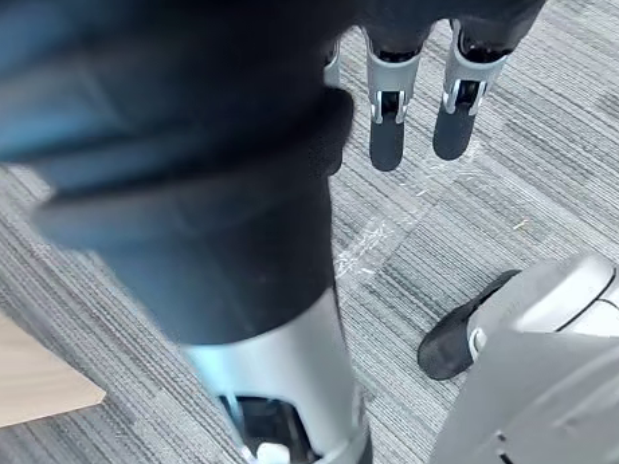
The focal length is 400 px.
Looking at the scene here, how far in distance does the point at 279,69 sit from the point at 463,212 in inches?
21.81

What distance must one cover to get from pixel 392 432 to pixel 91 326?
47.3cm

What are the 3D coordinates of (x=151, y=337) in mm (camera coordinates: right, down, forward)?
(-234, 158, 615)

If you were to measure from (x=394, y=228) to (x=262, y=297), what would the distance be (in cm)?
53.1

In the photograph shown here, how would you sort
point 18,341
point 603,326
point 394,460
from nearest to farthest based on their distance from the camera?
point 603,326 < point 394,460 < point 18,341

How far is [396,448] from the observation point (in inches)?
19.87

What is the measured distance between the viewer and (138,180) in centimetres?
4.6

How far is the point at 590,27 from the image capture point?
22.69 inches

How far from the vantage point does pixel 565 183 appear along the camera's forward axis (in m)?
0.53

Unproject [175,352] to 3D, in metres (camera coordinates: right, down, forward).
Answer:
(-0.196, 0.177, 0.602)

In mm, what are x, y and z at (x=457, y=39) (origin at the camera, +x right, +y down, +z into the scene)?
(46, -59, 127)

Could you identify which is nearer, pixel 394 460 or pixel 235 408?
pixel 235 408

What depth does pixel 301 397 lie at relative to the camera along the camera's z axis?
0.214 ft

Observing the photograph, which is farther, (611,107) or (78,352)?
(78,352)

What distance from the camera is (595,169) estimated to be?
1.735 feet

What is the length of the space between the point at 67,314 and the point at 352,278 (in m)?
0.45

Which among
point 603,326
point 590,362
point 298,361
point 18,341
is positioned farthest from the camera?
point 18,341

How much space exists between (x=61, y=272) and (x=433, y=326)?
58.1 cm

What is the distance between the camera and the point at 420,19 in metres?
0.08

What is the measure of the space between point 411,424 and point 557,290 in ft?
1.12

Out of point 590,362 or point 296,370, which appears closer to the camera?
point 296,370

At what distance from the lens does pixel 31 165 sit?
0.05 metres

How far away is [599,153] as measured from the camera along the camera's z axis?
533 millimetres
